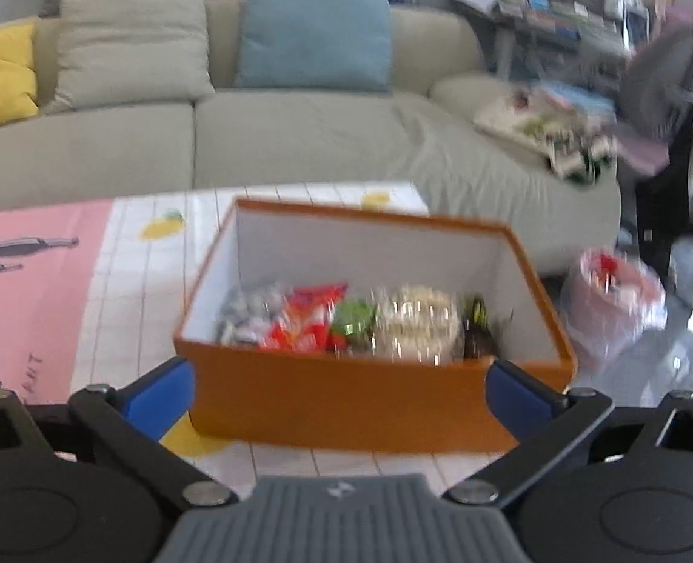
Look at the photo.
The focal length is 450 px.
Q: Guess how far pixel (101,49) is from the lens.
A: Roughly 94.2 cm.
Q: Guess how far the cluttered grey desk seen at (558,9) is from the lens.
A: Roughly 106.2 cm.
Q: Guess how far pixel (300,9) is from the lens.
A: Roughly 110.4 cm.
Q: Guess how far pixel (677,230) is from the lens.
A: Roughly 108.2 cm.
Q: Guess how far pixel (543,221) is from the lens.
A: Roughly 95.0 cm.
Q: Guess how far pixel (511,126) is from the lens.
A: Roughly 107.0 cm.
